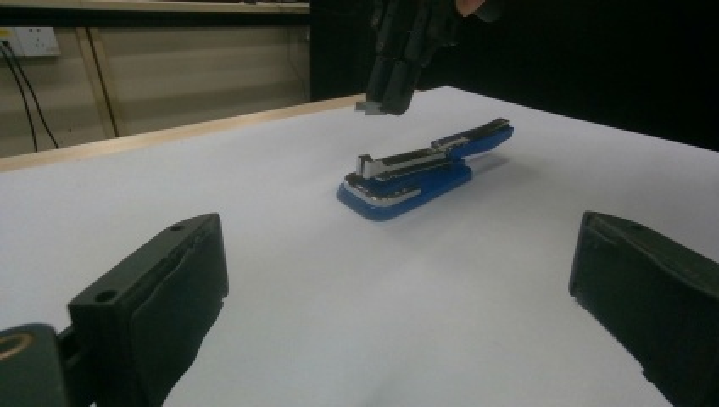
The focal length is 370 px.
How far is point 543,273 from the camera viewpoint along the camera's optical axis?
243mm

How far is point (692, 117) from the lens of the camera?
72.2cm

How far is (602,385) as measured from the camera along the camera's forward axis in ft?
0.57

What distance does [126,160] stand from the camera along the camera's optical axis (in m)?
0.35

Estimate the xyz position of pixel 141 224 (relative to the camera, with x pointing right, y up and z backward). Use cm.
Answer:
(-15.6, -1.5, -26.2)

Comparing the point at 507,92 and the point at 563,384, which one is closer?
the point at 563,384

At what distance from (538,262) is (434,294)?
87 mm

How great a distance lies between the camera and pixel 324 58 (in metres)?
1.49

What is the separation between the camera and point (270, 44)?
160.0 cm

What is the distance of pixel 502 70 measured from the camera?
958 mm

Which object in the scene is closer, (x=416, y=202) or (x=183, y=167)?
(x=416, y=202)

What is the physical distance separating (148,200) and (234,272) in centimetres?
11.9

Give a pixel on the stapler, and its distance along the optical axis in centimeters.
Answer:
(424,165), 32.3 centimeters

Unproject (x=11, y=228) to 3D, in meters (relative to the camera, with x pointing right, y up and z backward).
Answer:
(-0.239, -0.017, -0.251)

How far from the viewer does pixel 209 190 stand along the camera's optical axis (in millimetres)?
309

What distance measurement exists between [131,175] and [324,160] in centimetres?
17.5

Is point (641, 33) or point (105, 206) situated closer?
point (105, 206)

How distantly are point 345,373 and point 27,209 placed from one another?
0.27 metres
